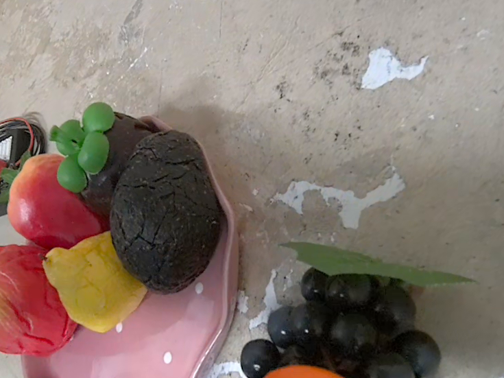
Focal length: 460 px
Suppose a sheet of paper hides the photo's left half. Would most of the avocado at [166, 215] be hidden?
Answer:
yes
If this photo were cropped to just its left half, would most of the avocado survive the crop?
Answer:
yes
